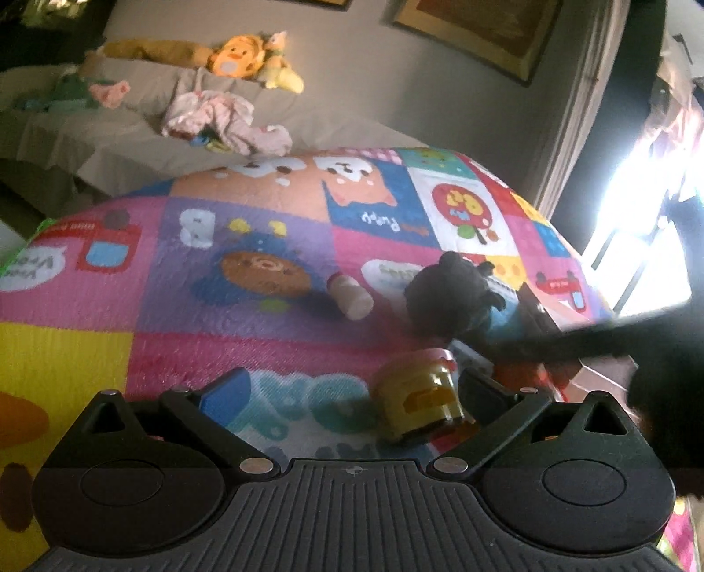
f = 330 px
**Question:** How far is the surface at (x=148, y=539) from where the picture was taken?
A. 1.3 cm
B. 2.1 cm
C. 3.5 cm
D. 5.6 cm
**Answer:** C. 3.5 cm

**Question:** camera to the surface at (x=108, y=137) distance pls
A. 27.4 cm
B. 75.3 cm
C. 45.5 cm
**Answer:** B. 75.3 cm

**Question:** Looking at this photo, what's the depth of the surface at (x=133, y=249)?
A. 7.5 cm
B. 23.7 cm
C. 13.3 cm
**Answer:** B. 23.7 cm

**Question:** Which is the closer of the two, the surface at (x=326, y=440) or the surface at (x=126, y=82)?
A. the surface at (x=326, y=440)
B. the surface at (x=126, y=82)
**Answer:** A. the surface at (x=326, y=440)

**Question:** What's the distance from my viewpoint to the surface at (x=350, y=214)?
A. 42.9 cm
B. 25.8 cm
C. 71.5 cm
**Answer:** A. 42.9 cm

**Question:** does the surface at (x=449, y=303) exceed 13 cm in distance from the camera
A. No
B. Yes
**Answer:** B. Yes

